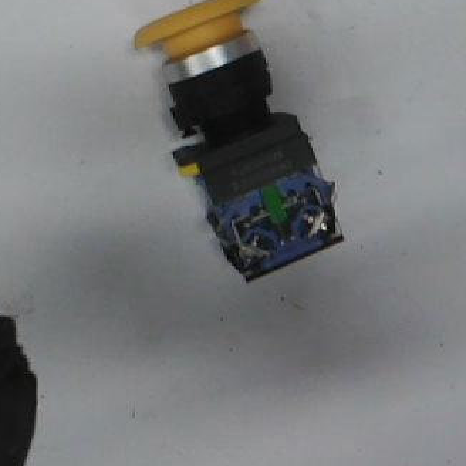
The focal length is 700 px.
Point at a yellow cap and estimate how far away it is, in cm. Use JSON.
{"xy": [202, 26], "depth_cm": 18.5}
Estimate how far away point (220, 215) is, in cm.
19.3
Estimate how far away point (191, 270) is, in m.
0.220
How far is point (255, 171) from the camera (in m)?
0.191
